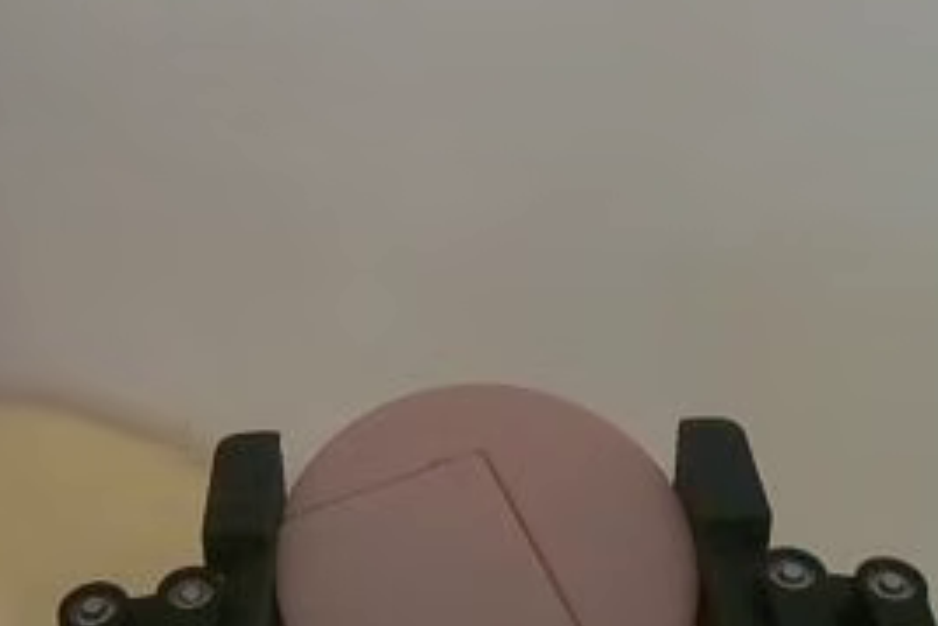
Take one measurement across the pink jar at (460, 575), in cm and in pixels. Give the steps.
Physical span ≈ 4.7 cm
Endpoints: (277, 585), (693, 564)
Span in pixels = √((693 − 277)² + (585 − 564)²) = 417 px
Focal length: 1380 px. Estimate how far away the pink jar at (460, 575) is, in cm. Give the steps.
Distance = focal length × physical span / span in pixels = 1380 × 4.7 / 417 = 15.6 cm
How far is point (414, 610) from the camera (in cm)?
15.4
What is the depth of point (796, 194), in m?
0.311
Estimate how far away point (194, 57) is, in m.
0.325
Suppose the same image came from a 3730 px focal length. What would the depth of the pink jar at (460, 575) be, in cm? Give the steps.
Distance = focal length × physical span / span in pixels = 3730 × 4.7 / 417 = 42.0 cm
